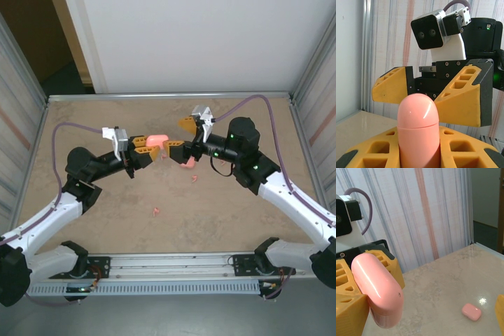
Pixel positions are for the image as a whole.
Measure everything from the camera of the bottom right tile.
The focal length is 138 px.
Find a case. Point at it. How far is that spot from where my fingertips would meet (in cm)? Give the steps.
Where the fingertips would meet: pixel (432, 300), depth ≈ 9.4 cm
Case: pixel (379, 290), depth ≈ 8.9 cm
Ahead = object depth − fingertip depth = 8.9 − 9.4 = -0.5 cm
Right of the fingertips ≈ -3.4 cm
Down from the fingertips ≈ -0.8 cm
Distance = √(ahead² + right² + down²) = √((-0.5)² + (-3.4)² + (-0.8)²) = 3.5 cm
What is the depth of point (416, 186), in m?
0.662
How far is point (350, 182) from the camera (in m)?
0.553
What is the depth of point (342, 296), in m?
0.106
